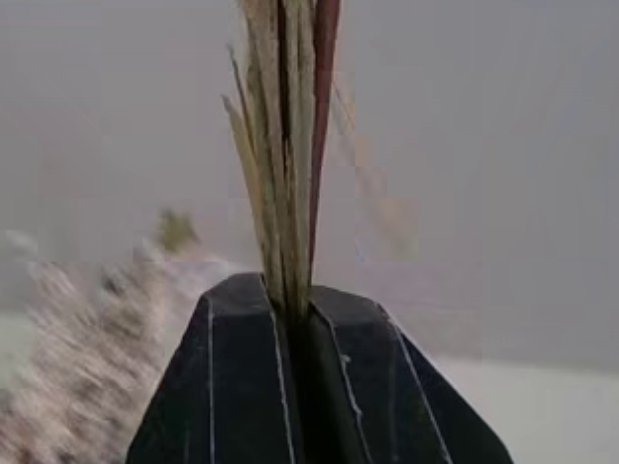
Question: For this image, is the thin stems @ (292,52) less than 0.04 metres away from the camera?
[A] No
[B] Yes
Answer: A

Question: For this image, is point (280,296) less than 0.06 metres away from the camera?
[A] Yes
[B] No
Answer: B

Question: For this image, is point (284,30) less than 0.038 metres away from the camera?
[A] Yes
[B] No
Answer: B

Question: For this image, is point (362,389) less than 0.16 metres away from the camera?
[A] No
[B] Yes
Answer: B

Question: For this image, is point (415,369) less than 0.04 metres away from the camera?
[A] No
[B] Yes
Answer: A

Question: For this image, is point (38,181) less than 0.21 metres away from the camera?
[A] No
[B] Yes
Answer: A

